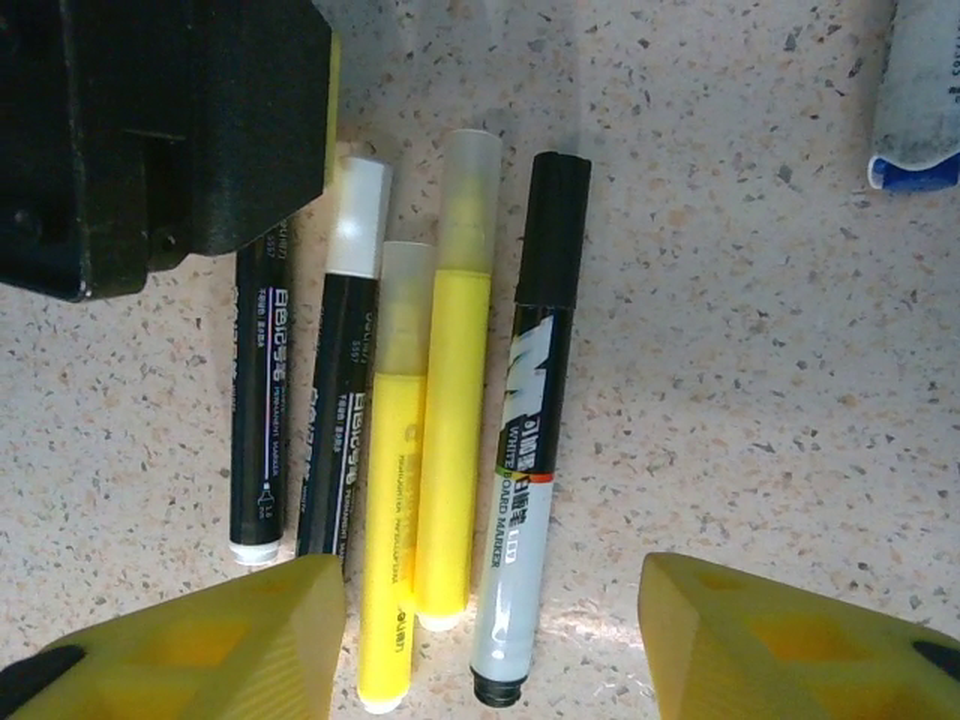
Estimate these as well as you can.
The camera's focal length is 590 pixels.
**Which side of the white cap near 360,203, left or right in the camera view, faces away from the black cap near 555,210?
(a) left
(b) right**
(a) left

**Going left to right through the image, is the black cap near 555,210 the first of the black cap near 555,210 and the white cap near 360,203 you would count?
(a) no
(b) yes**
(a) no

